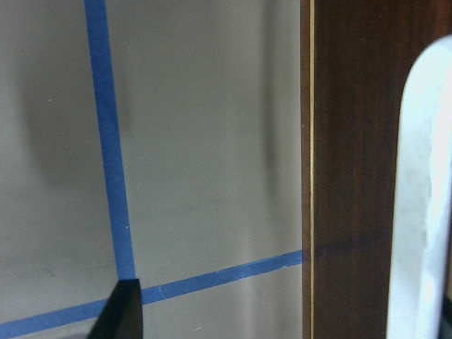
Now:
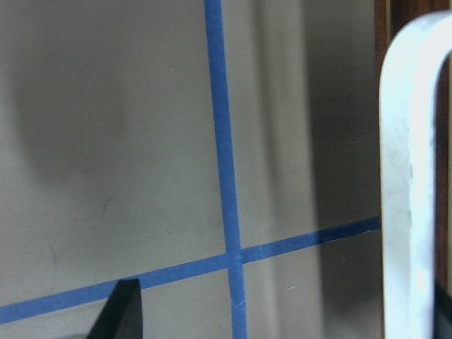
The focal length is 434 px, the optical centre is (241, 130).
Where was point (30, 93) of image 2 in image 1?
out of view
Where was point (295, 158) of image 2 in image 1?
[200, 193]
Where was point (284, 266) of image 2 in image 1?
[189, 306]
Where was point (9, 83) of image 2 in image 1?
out of view
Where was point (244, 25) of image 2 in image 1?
[136, 50]
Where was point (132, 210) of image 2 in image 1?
[7, 252]
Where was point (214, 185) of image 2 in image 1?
[104, 224]
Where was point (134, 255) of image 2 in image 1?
[12, 300]
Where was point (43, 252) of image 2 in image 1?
out of view
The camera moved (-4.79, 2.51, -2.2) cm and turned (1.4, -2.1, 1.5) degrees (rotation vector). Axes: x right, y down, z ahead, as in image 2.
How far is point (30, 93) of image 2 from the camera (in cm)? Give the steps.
In image 1: out of view, so can't triangulate
Estimated depth ~ 21.2 cm
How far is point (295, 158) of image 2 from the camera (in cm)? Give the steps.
In image 1: (200, 193)
Lens distortion: small
Without the rotation = (200, 193) rotated by (-1.4, 2.1, -1.5) degrees = (218, 205)
Shift in x = 218 - 295 = -77 px
Pixels from centre = 218 - 241 = -23 px
Depth = (focal length * move right - pixels from centre * move ahead) / shift = (434 * (-4.79) - (-23) * (-2.2)) / (-77) = (-2078.86 - 50.6) / (-77) = -2129.46 / (-77) = 27.7 cm
